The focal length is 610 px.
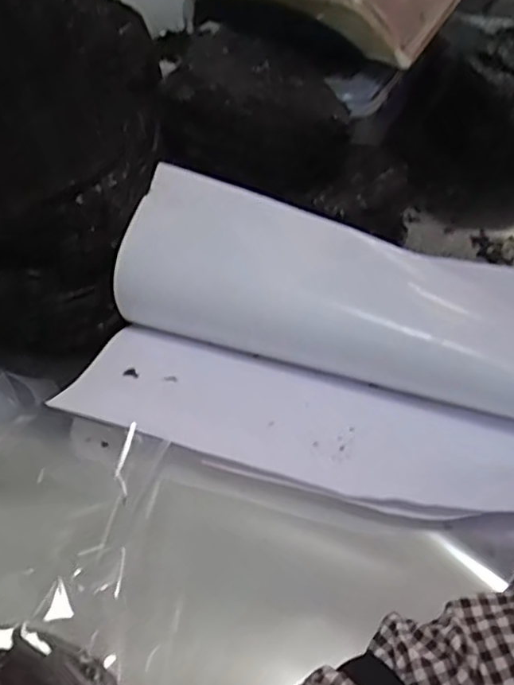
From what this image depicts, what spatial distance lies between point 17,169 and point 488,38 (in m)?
0.85

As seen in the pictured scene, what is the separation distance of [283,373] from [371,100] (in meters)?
0.47

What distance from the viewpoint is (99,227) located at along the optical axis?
25.47 inches

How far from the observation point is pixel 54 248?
0.64 metres

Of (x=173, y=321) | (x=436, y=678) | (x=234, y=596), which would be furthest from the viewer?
(x=173, y=321)

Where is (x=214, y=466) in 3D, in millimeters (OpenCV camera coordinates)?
(-39, 115, 557)

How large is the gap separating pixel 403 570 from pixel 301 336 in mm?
264

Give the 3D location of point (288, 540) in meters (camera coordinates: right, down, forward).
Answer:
(0.028, 0.181, 0.539)

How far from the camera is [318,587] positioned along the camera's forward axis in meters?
0.52

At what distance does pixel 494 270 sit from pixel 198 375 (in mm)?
403

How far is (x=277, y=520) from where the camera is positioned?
544 millimetres

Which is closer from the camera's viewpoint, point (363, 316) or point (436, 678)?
point (436, 678)

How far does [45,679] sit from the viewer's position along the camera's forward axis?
0.37 m

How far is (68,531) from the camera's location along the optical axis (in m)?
0.50

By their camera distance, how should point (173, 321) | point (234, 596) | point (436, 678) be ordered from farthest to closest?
point (173, 321) → point (234, 596) → point (436, 678)

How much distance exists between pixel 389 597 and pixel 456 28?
964mm

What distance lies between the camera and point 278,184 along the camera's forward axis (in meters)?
0.71

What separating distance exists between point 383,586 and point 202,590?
0.527 ft

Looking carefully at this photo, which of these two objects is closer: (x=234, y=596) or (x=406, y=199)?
(x=234, y=596)

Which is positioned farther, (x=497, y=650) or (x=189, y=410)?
(x=189, y=410)

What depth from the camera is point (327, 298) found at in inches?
24.99

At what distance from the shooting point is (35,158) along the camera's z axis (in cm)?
68.5

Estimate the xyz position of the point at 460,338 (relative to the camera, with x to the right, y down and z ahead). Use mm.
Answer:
(206, -4, 609)
